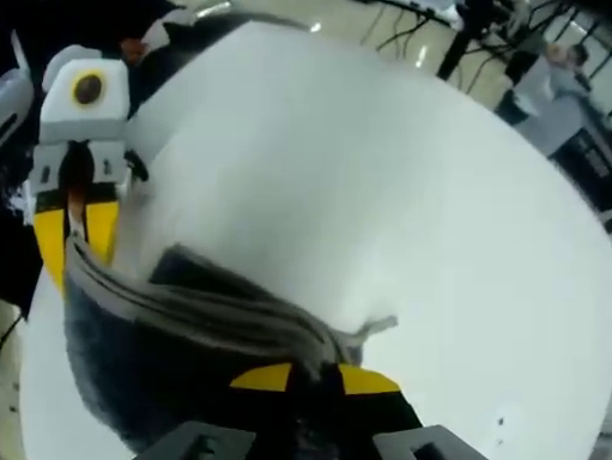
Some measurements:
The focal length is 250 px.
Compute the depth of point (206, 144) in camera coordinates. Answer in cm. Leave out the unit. 26.3
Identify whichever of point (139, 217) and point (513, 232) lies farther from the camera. point (513, 232)
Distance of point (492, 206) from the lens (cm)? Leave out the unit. 27.2
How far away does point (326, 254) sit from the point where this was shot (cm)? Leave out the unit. 23.0
